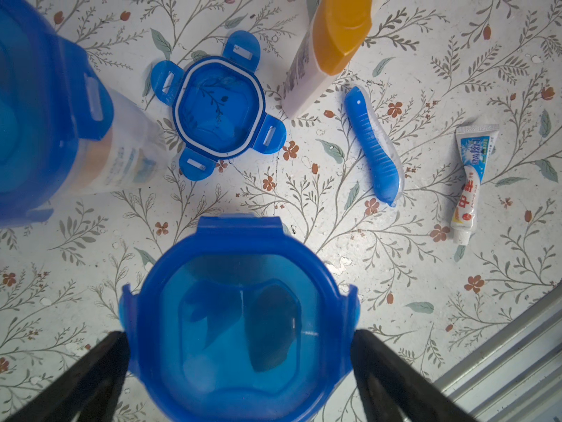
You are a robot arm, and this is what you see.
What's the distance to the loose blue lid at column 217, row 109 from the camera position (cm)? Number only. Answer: 22
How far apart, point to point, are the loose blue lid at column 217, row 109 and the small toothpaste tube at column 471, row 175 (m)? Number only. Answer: 0.24
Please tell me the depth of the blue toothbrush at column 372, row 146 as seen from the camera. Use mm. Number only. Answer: 216
